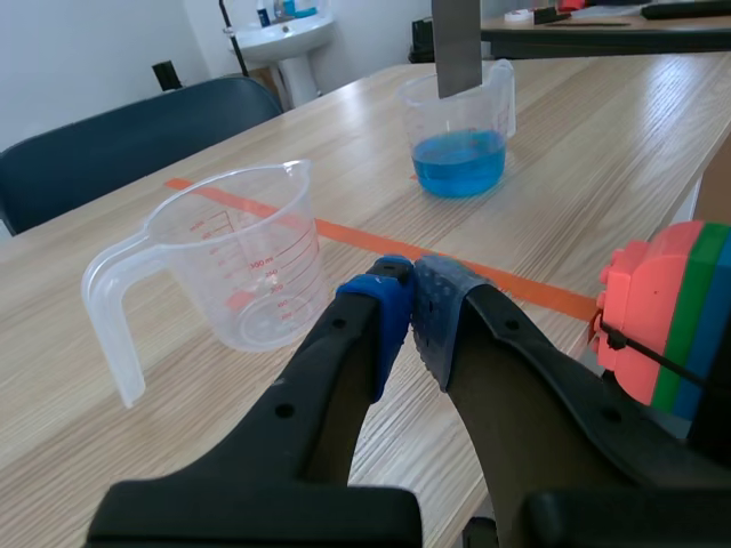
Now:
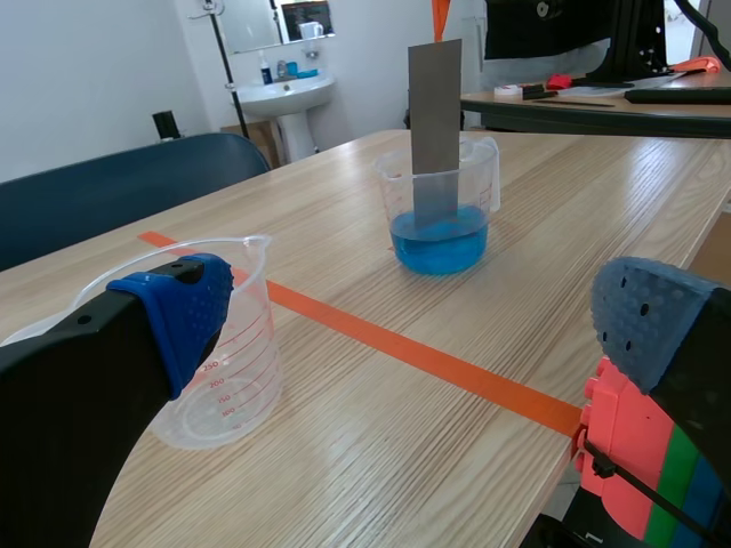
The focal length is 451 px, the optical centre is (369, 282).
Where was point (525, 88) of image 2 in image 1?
[537, 12]
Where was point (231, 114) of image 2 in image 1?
[231, 61]
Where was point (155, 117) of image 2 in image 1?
[155, 68]
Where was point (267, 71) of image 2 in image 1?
[264, 12]
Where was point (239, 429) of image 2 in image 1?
[295, 333]
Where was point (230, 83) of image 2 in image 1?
[228, 27]
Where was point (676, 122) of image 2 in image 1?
[696, 36]
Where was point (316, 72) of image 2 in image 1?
[315, 10]
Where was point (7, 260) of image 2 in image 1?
[44, 214]
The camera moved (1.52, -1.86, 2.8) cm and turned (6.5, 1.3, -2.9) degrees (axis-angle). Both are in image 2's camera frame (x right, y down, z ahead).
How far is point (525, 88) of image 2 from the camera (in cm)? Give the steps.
Same point in image 1: (537, 12)
Lens distortion: small
With the camera's turn undone = (537, 12) rotated by (-6.5, -1.3, 2.9) degrees = (528, 87)
Parallax in x = 528 - 525 = 3 px, too small to triangulate
Depth by eye: about 99.3 cm
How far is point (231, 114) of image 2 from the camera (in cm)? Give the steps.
Same point in image 1: (231, 61)
Lens distortion: small
With the camera's turn undone = (231, 61) rotated by (-6.5, -1.3, 2.9) degrees = (236, 114)
Parallax in x = 236 - 231 = 5 px, too small to triangulate
Depth by eye: about 247.6 cm
